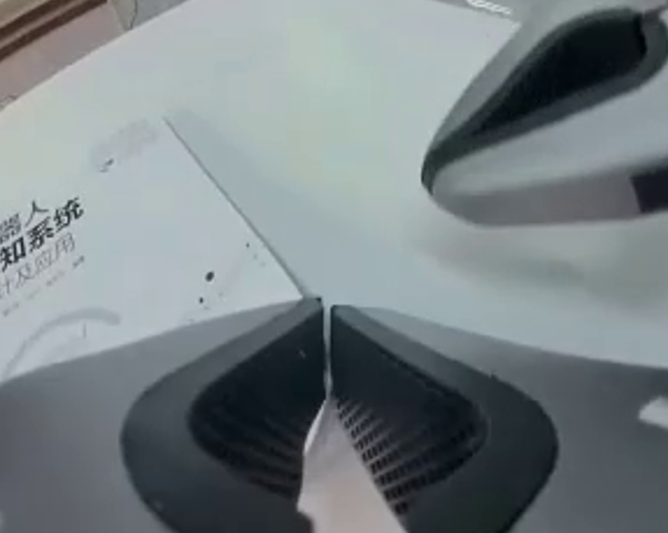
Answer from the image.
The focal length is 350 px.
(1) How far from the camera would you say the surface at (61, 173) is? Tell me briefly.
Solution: Its depth is about 22.5 centimeters.
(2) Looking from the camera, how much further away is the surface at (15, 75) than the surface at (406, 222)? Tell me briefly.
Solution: About 145.5 centimeters further away.
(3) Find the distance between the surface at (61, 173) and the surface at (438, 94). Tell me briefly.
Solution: Around 30.5 centimeters, point to point.
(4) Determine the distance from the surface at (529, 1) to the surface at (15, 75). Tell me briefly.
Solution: I get 364.8 centimeters.
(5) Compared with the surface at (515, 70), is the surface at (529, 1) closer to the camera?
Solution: no
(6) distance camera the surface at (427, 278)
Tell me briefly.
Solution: 18.2 centimeters.
